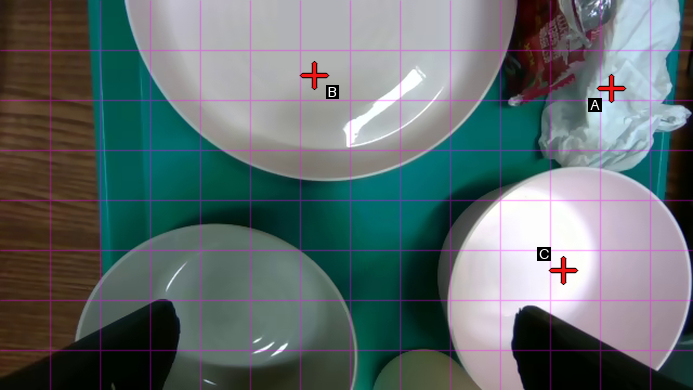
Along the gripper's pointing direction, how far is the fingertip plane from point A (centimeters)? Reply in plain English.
Close to 10.0 centimeters.
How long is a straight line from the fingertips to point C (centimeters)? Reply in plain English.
Around 17.1 centimeters, I'd say.
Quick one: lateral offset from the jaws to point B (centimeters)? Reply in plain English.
Estimate: 1.7 centimeters left.
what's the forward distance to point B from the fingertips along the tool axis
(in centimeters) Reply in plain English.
Approx. 12.4 centimeters.
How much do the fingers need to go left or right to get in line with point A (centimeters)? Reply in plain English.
From here, 12.6 centimeters right.
